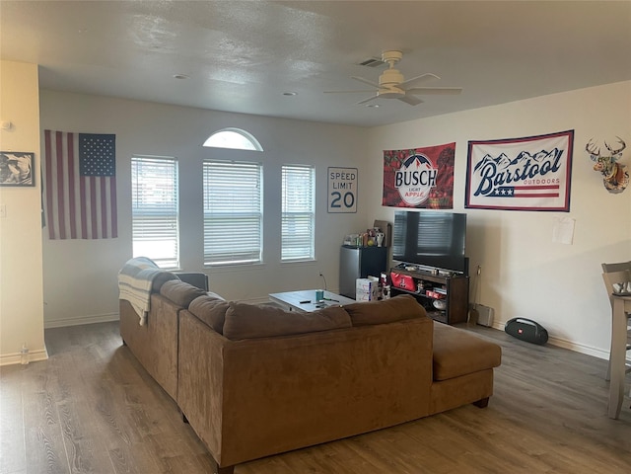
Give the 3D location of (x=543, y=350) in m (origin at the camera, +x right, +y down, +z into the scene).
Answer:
(2.32, 1.15, 4.79)

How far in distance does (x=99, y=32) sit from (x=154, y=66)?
834mm

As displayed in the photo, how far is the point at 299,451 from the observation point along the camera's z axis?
2.76 m

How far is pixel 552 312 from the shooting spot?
16.4ft

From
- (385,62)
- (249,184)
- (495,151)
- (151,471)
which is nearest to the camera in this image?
(151,471)

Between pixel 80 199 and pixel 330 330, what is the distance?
3.93m

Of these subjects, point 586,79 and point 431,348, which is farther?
point 586,79

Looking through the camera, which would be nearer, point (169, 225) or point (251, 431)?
point (251, 431)

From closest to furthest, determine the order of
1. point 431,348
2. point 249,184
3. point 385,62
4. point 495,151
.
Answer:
point 431,348 < point 385,62 < point 495,151 < point 249,184

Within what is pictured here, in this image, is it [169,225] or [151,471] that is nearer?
[151,471]

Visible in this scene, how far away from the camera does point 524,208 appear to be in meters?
5.22

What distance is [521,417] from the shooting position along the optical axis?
328 cm

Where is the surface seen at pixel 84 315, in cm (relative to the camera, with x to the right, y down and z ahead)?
(-270, 91, 550)

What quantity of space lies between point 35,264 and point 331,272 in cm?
417

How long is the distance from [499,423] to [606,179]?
2.62 meters

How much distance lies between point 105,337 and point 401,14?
4206mm

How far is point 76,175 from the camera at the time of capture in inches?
210

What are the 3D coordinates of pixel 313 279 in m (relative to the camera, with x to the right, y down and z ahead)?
(-0.04, 0.65, 7.12)

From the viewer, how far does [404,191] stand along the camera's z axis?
684 centimetres

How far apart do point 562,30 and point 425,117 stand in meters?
3.29

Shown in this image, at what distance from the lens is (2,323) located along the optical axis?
4.16 metres

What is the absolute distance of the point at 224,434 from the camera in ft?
8.04

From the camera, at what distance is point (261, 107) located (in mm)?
5848
